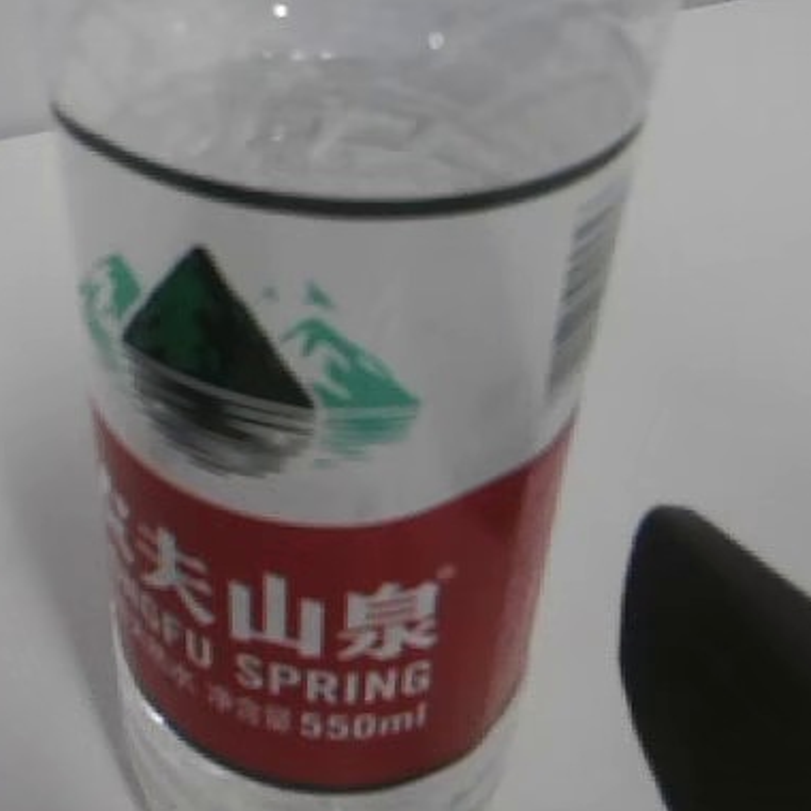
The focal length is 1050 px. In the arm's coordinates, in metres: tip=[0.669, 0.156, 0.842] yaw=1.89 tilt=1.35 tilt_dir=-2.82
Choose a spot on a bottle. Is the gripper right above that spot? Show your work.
Bottle: pixel (353, 549)
Going straight down, the gripper lands: below the picture
Offset right in the picture ≈ 0.005 m
Offset up in the picture ≈ -0.008 m, ignoring height (the point only appears above the landing spot because of the viewpoint)
Picture right, in the arm's axes = (cos(yaw), sin(yaw)) = (cos(1.89), sin(1.89)) = (-0.314, 0.949)
Picture up, in the arm's axes = (-sin(yaw), cos(yaw)) = (-0.949, -0.314)
Move = offset right × picture right + offset up × picture up = 0.005 × (-0.314, 0.949) + (-0.008) × (-0.949, -0.314) = (0.006, 0.007) m
Target = tip + move = (0.669, 0.156) + (0.006, 0.007) = (0.675, 0.163) m
Distance to move = √(0.006² + 0.007²) = 0.009 m
Lined up (within 0.02 m)? 0.009 < 0.02, so yes
